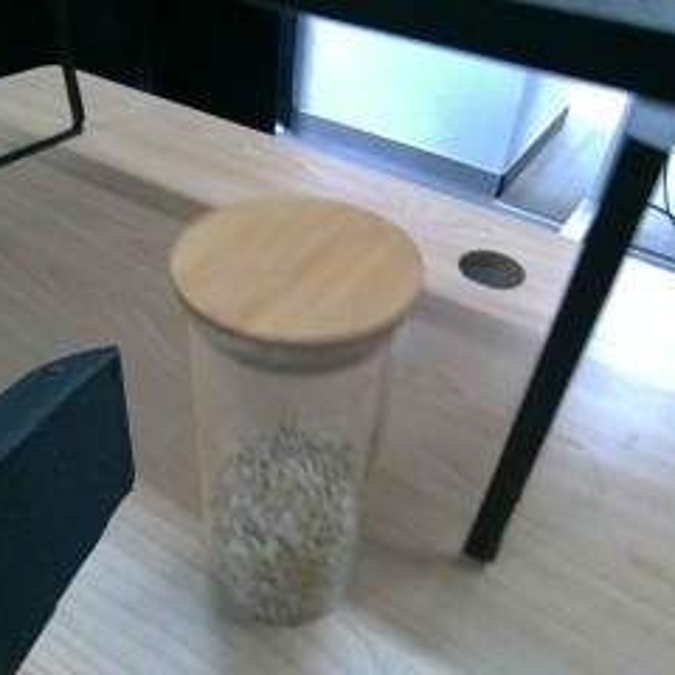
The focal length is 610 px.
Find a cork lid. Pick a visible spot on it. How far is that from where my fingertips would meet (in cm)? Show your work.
Where the fingertips would meet: at (404, 372), depth ≈ 11.2 cm
Cork lid: at (296, 271), depth ≈ 16.0 cm
Ahead = object depth - fingertip depth = 16.0 - 11.2 = 4.8 cm
Right of the fingertips ≈ -2.4 cm
Down from the fingertips ≈ -2.4 cm
Straight-line distance = √(ahead² + right² + down²) = √(4.8² + (-2.4)² + (-2.4)²) = 5.9 cm
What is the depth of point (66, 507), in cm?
7.6
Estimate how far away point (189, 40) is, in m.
1.238
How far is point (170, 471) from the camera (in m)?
0.294
